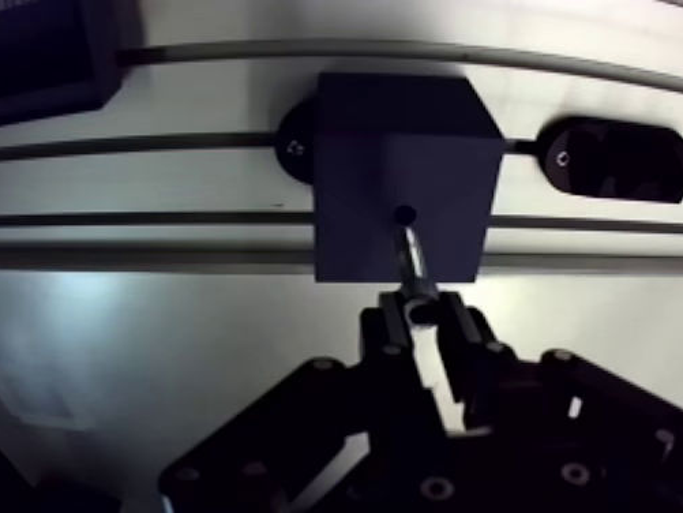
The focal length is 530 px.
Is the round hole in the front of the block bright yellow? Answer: No, the round hole in the front of the block is dark, close to black.
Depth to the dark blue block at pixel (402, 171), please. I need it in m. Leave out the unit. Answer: 0.202
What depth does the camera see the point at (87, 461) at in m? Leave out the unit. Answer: 0.471
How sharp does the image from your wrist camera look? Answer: The image is somewhat blurry and high in contrast, with the dark parts showing little detail.
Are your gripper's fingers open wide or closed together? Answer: The fingers are nearly closed, gripping a slim, shiny metallic object between their tips.
